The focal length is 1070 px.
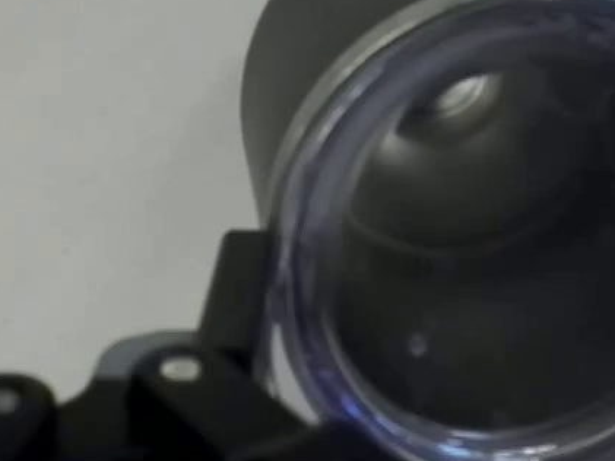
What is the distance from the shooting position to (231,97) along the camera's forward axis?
0.267 metres

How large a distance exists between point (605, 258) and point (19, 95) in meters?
0.149

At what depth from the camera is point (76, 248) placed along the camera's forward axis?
0.930 feet

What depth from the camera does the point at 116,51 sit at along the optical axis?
26.2cm

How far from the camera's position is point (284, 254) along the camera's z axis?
16.0 cm

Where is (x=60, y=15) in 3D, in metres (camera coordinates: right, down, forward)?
(-0.060, -0.052, 0.257)

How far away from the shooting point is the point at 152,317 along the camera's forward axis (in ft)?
0.959

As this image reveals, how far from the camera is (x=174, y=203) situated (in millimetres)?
279

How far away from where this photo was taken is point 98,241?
11.12 inches

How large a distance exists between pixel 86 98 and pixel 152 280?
53mm

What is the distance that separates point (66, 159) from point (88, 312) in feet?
0.145

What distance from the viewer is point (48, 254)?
283mm

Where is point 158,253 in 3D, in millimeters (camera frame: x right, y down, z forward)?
(-39, 6, 285)

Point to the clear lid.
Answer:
[522, 285]

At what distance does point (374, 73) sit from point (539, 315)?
0.068 meters
